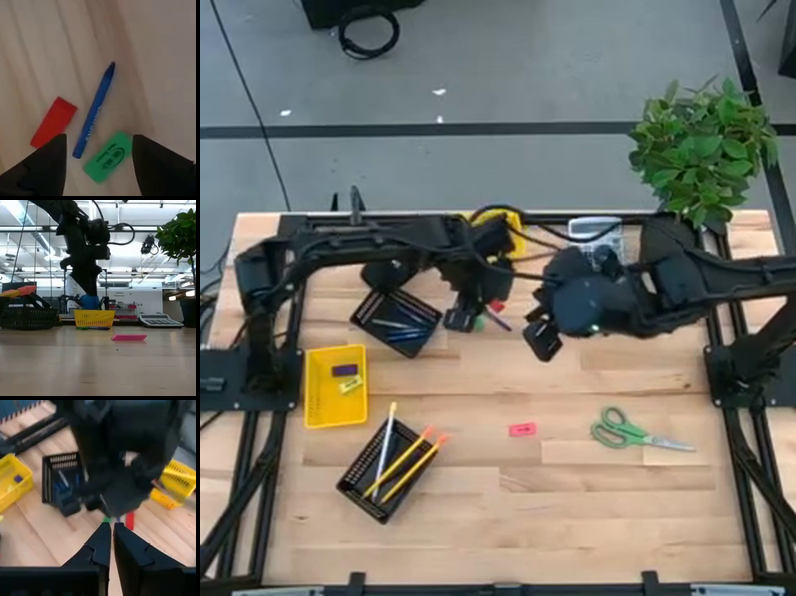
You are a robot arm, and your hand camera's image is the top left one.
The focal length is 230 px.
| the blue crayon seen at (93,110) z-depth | 20.1 centimetres |
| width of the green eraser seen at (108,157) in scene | 2.0 centimetres |
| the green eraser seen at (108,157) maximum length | 5.2 centimetres |
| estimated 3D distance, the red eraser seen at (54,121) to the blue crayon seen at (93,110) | 3.6 centimetres |
